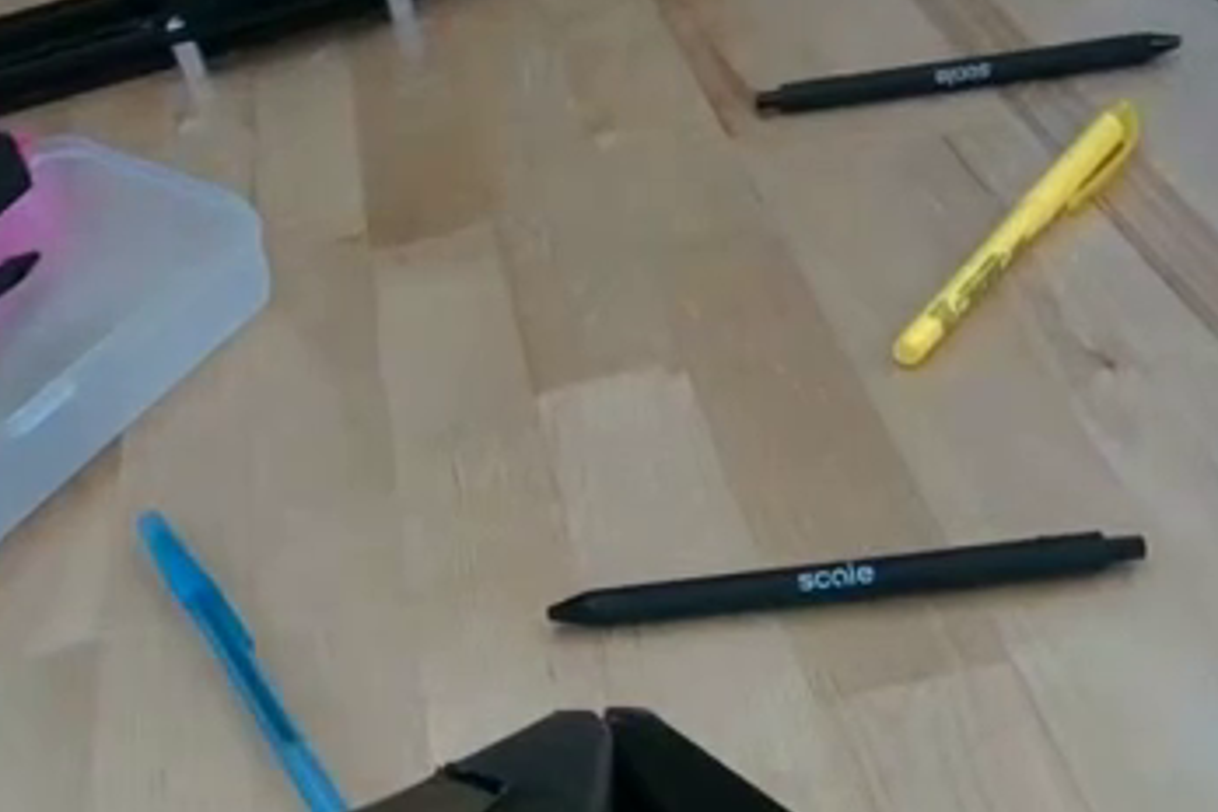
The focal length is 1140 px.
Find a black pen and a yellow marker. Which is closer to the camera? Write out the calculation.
Black pen: pixel (1076, 554), depth ≈ 27.6 cm
Yellow marker: pixel (1100, 152), depth ≈ 36.1 cm
Compare the depths: 27.6 < 36.1
Answer: black pen
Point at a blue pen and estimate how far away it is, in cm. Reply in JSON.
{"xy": [183, 575], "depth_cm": 33.5}
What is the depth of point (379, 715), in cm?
29.8
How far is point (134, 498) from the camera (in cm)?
36.9
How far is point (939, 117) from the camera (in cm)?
40.6
